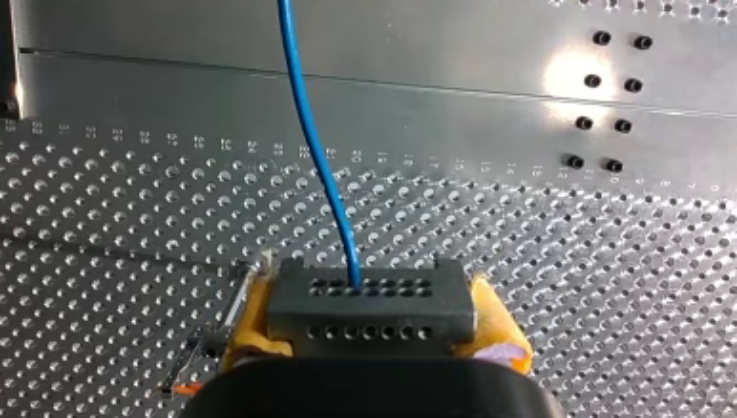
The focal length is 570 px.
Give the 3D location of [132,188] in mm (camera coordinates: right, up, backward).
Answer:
(-183, 16, -445)

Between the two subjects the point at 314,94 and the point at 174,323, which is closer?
the point at 314,94

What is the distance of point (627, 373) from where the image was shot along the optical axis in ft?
1.642

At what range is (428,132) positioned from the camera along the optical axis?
43.6 cm

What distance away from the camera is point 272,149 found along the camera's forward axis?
1.436 ft

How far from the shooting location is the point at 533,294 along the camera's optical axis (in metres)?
0.477

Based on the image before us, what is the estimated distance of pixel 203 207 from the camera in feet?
1.476

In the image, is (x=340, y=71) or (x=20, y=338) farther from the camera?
(x=20, y=338)

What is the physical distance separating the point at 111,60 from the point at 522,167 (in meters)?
0.315

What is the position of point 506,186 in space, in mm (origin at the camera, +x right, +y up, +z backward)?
(108, 18, -449)

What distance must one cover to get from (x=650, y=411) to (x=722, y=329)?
9.5cm

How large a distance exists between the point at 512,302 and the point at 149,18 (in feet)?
1.163

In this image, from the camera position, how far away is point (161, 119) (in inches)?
16.92

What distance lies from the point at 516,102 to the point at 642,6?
0.106 meters

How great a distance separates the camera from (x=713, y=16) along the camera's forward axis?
0.415 m

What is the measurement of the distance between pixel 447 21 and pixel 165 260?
286mm

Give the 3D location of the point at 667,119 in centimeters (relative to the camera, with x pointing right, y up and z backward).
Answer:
(22.4, 6.7, -43.6)

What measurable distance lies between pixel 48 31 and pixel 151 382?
0.960 feet

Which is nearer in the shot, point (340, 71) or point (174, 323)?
point (340, 71)

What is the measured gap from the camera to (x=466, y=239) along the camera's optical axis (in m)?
0.462

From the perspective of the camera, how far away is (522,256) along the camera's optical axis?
46.7 cm
